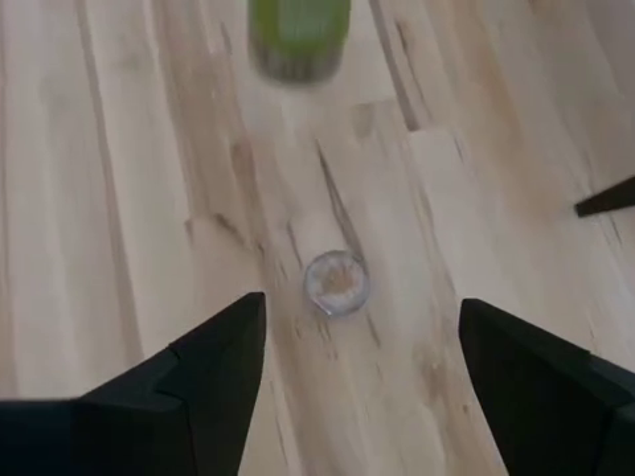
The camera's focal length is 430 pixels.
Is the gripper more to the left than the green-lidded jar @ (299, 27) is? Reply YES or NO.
NO.
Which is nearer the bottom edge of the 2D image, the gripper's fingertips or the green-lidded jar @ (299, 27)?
The gripper's fingertips.
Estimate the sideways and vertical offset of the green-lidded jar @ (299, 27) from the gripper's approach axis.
21 mm to the left; 76 mm up.
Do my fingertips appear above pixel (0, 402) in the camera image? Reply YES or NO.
YES.
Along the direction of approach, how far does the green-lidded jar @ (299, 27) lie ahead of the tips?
About 92 mm.
